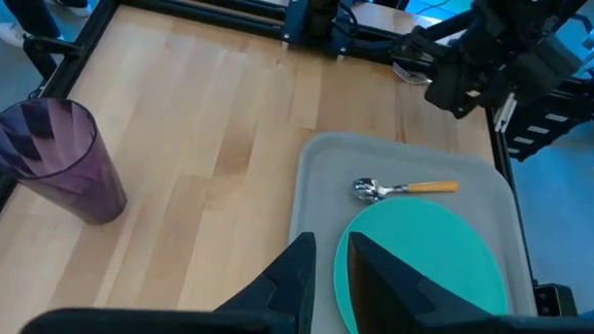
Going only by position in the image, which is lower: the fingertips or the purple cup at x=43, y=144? the fingertips
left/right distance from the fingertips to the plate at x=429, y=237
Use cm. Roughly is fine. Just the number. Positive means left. -19
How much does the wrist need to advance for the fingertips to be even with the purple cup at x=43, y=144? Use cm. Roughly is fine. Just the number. 25
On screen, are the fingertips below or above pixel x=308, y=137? below
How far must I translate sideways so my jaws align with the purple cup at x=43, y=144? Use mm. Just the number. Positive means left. 281
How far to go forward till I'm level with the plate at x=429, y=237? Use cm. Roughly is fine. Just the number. 35
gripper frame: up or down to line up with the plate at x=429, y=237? down
